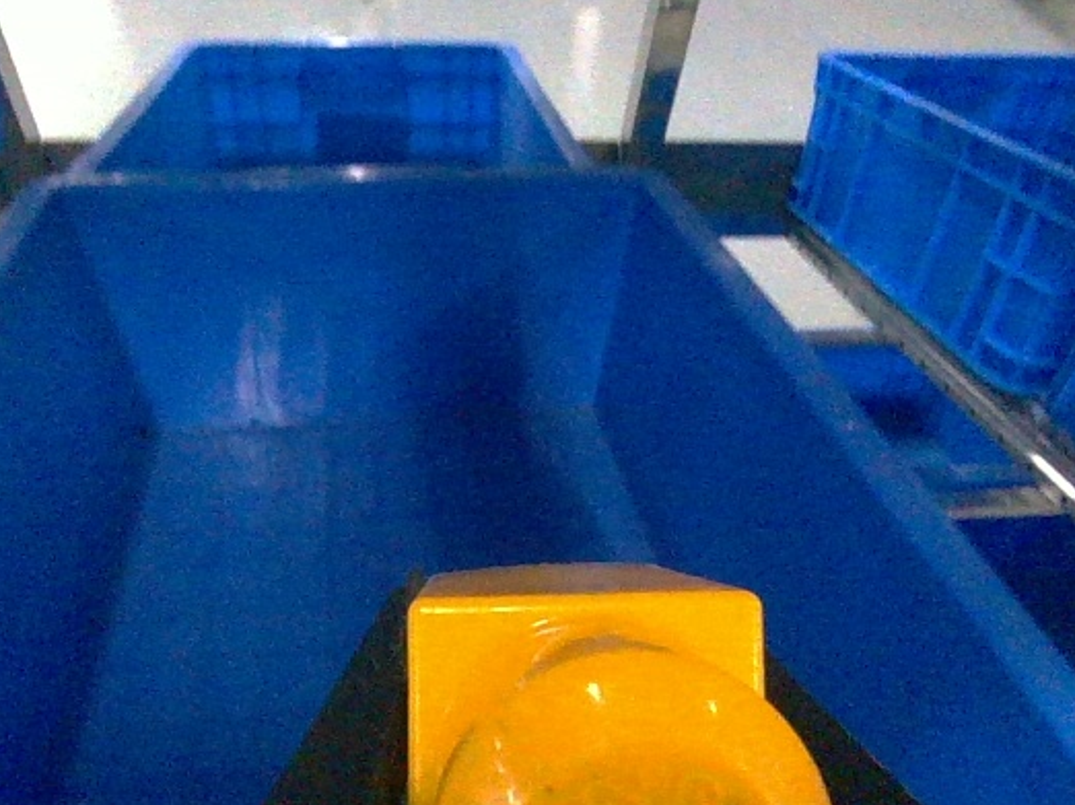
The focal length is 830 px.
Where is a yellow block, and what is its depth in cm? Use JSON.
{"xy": [587, 715], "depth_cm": 6.3}
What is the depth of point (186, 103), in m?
0.76
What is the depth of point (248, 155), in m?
0.88
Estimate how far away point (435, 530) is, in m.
0.49
